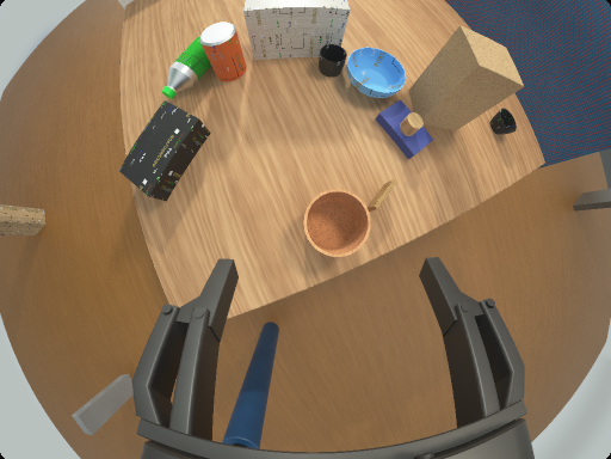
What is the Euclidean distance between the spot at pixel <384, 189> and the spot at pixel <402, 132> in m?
0.123

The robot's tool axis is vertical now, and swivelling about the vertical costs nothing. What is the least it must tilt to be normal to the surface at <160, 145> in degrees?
0

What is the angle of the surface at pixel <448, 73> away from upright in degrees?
0

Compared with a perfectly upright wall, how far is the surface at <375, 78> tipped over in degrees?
89

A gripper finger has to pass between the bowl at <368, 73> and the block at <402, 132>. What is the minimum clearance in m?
0.016

